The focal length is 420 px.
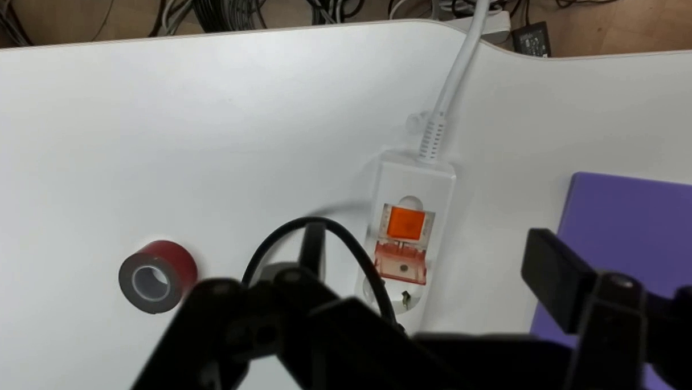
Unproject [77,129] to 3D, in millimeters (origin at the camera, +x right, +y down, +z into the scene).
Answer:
(-199, -48, 313)

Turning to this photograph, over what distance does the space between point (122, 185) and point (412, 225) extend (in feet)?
0.728

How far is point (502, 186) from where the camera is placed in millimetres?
291

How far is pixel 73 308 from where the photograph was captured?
358mm

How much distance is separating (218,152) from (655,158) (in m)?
0.299

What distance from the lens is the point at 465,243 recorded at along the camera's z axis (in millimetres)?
305

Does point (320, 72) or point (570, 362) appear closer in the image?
point (570, 362)

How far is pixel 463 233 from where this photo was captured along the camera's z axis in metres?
0.304

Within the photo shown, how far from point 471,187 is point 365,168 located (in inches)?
2.98

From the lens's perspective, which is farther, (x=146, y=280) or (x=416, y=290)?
(x=146, y=280)

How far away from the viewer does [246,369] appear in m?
0.116

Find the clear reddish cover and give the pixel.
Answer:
(401,263)

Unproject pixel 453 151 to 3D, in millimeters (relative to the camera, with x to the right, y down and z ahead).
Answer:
(74, -30, 288)

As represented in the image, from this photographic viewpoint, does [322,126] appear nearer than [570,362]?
No

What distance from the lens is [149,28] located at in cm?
96.5

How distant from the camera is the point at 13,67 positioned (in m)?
0.306

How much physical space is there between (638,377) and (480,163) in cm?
22.5

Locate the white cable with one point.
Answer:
(459, 69)

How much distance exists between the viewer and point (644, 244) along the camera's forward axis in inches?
11.42
